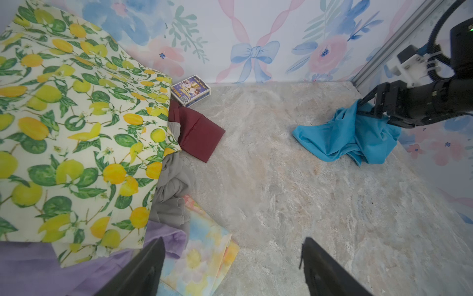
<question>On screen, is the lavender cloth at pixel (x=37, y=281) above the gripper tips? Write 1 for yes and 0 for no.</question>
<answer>0.</answer>
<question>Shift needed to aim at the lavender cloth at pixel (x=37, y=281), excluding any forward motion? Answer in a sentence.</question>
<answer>Depth aside, aligning with the lavender cloth at pixel (x=37, y=281) needs a move of 20.6 centimetres to the left and 10.4 centimetres down.</answer>
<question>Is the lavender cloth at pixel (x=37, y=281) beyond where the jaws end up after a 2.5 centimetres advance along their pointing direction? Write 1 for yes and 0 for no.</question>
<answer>1</answer>
